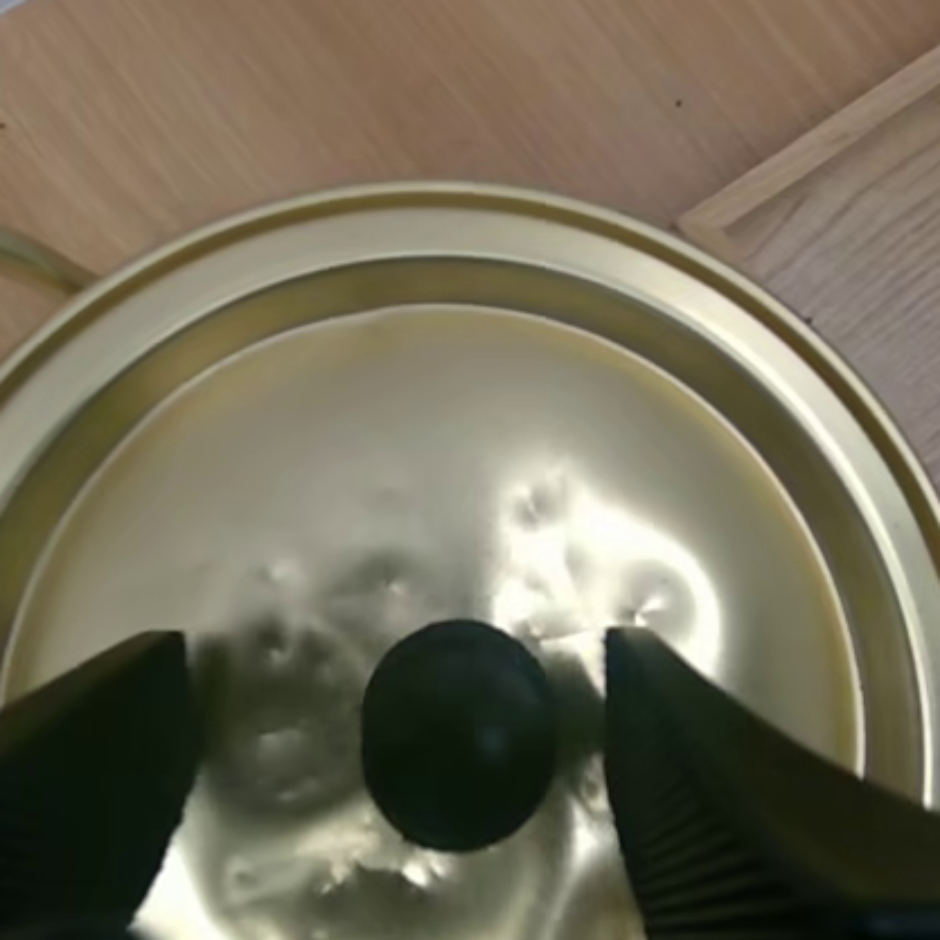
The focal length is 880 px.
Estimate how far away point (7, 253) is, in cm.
13.0
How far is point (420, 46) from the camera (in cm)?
22.8
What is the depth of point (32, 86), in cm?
21.7
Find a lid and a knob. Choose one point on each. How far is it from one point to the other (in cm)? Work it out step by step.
Lid: pixel (431, 429), depth: about 13.9 cm
Knob: pixel (456, 733), depth: about 10.9 cm
Difference in the image plane: about 3.9 cm
Depth difference = 13.9 - 10.9 = 3.0 cm
Straight-line distance = sqrt(difference in the image plane^2 + depth difference^2) = sqrt(3.9^2 + 3.0^2) = 4.9 cm
